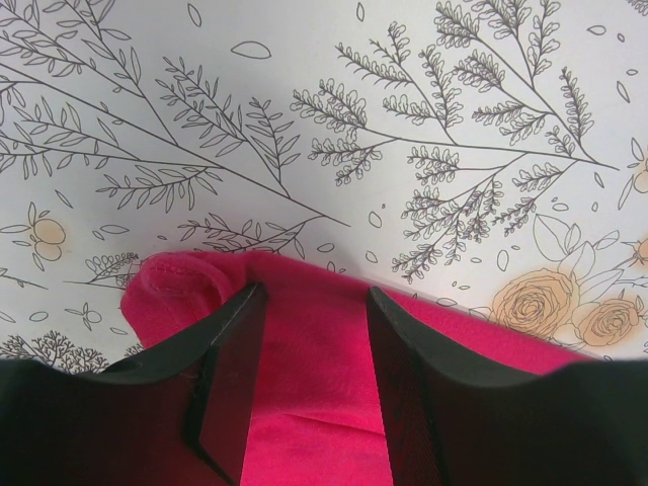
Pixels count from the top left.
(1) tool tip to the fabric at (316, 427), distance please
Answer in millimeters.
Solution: roughly 64 millimeters
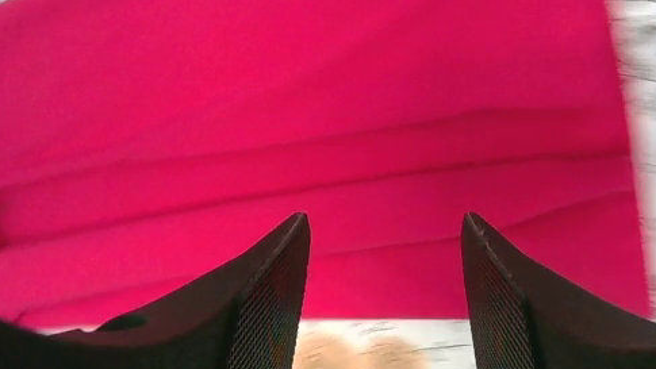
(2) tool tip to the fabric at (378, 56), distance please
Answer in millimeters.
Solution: roughly 120 millimeters
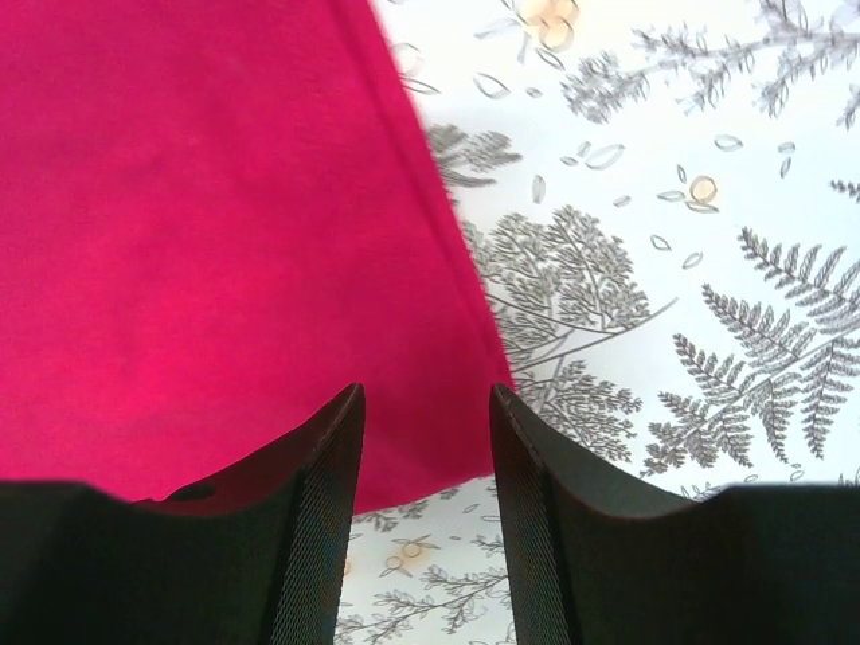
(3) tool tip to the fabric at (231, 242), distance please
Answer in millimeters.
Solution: roughly 73 millimeters
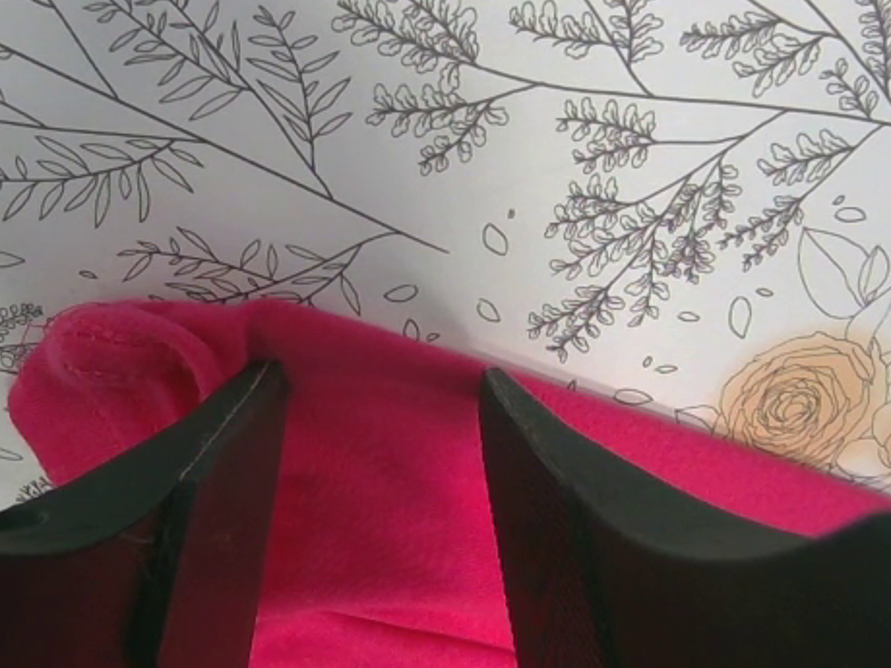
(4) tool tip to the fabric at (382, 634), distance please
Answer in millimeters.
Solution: roughly 65 millimeters
